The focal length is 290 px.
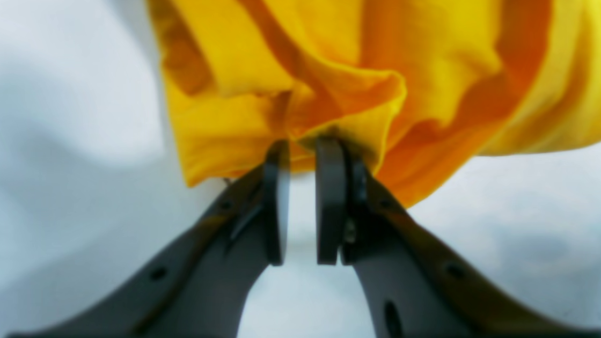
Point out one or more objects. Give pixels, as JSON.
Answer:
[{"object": "shirt", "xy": [336, 60]}]

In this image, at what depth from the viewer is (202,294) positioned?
0.213 feet

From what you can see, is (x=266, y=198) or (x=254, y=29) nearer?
(x=266, y=198)

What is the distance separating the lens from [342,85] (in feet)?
0.42

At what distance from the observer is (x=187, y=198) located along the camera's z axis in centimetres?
15.0

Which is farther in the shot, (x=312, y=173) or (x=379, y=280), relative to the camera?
(x=312, y=173)

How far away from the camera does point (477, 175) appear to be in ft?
0.51

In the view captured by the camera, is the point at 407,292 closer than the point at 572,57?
Yes

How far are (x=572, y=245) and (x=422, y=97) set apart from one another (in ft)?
0.41

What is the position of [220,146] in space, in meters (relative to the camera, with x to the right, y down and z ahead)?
(-0.036, -0.010, 0.133)

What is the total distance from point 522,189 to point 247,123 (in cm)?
15.1

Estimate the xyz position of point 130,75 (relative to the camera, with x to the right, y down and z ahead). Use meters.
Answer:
(-0.084, -0.046, 0.148)

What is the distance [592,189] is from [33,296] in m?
0.31

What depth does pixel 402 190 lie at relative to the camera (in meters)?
0.14

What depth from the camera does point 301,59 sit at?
13.2cm

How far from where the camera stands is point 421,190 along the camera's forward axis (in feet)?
0.47

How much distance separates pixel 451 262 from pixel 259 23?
0.395ft

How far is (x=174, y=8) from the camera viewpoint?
0.13 meters
